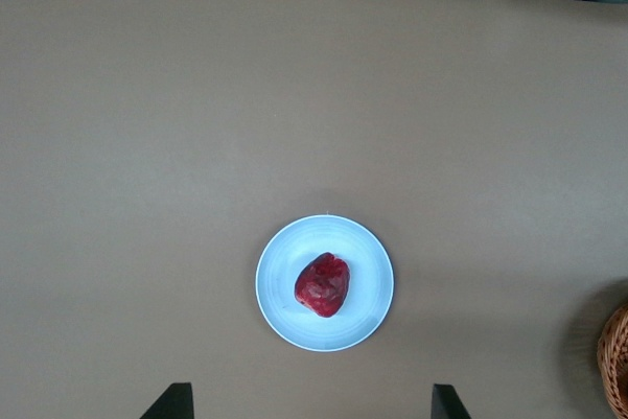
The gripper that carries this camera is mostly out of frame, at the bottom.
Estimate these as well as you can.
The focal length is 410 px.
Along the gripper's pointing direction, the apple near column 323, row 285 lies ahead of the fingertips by 33 centimeters.
